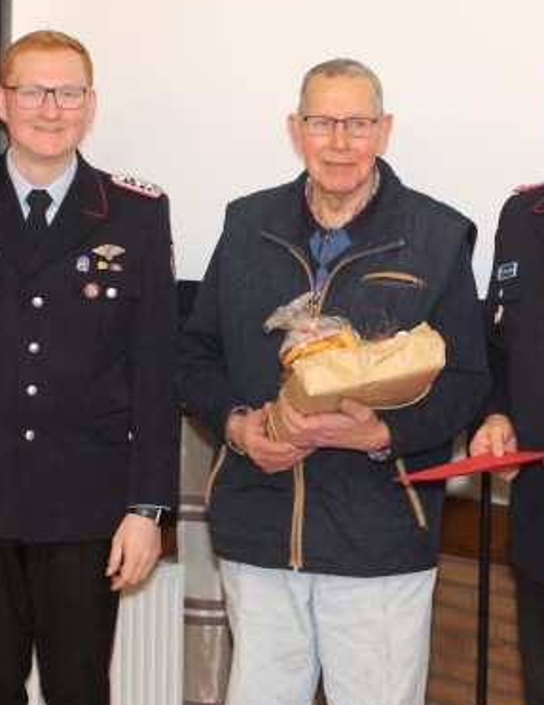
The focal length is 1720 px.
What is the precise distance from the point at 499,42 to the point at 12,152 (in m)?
1.01

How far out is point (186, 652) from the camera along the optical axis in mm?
4263

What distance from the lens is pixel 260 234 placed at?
320cm

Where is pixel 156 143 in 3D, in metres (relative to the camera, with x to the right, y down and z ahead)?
(-0.28, -0.52, 4.27)

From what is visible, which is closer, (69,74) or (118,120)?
(69,74)

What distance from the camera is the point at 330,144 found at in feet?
9.99

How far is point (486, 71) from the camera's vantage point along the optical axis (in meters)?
3.54

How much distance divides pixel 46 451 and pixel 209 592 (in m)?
1.14

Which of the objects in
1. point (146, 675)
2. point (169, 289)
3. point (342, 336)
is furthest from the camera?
point (146, 675)

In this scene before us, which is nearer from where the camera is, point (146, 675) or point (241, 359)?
point (241, 359)

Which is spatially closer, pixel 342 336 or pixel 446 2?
pixel 342 336

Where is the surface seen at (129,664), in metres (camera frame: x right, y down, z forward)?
(-0.34, 0.74, 4.08)

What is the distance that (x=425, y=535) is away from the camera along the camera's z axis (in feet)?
10.2

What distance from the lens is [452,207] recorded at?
11.1ft

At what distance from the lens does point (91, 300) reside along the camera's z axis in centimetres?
323

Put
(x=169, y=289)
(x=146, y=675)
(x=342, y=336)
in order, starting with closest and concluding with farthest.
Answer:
(x=342, y=336) < (x=169, y=289) < (x=146, y=675)

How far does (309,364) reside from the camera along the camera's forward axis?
277 centimetres

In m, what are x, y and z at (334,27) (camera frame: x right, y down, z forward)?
(0.14, -0.72, 3.84)

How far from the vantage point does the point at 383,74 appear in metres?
3.72

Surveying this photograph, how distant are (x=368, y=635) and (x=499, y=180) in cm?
102

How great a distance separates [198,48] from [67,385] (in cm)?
125

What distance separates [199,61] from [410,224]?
3.97ft

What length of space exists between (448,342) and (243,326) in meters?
0.38
